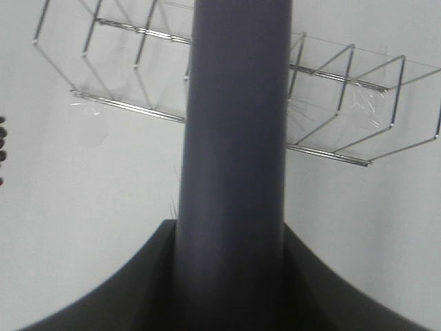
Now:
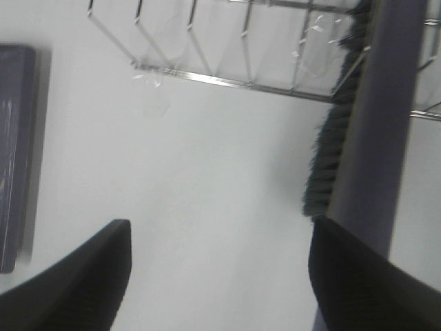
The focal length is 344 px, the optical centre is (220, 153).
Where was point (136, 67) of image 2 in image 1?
[75, 95]
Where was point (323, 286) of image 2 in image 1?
on the gripper
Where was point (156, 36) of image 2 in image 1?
[98, 67]
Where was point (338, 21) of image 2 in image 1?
hidden
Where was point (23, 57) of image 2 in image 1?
out of view
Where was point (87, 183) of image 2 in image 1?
[12, 208]
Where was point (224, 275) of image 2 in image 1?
hidden
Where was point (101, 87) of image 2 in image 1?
[36, 112]
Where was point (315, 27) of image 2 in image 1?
hidden
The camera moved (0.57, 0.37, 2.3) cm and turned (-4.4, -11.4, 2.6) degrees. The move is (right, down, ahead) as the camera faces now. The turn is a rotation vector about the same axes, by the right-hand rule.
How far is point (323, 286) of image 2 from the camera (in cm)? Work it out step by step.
Same point in image 1: it moves with the camera, so can't triangulate
Estimated depth ≈ 10.9 cm
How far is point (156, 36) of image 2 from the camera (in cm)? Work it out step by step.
Same point in image 1: (98, 67)
Lens distortion: small
With the camera's turn undone = (98, 67) rotated by (4.4, 11.4, -2.6) degrees = (165, 47)
Shift in y = 47 − 36 = 11 px
Pixels from centre = 47 − 153 = -106 px
Depth = (focal length × move down − pixels from centre × move ahead) ÷ shift = (344 × 0.37 − (-106) × 2.3) ÷ 11 = (127.28 − (-243.8)) ÷ 11 = 371.08 ÷ 11 = 33.7 cm
